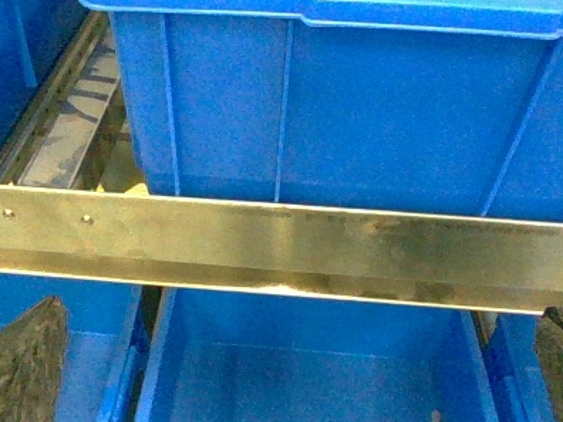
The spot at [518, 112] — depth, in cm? 32.6 cm
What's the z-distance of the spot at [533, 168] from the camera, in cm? 35.9 cm
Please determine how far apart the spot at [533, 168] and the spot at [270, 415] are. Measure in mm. 615 mm
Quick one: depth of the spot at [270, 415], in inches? 33.4 in
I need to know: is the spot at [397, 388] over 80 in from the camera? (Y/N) N
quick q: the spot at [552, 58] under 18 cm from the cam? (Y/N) N
